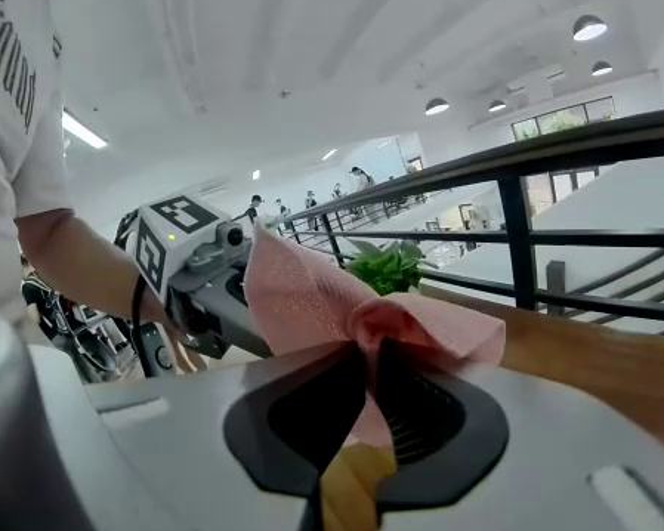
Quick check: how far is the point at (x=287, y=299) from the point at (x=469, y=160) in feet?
1.9 feet

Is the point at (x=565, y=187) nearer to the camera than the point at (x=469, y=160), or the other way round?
the point at (x=469, y=160)

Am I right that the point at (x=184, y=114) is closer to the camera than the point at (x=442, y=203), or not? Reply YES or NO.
YES

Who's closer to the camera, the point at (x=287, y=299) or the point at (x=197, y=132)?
the point at (x=287, y=299)

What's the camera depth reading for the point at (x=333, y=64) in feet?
10.7 feet

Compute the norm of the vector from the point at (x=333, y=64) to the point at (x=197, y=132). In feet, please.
9.3 feet

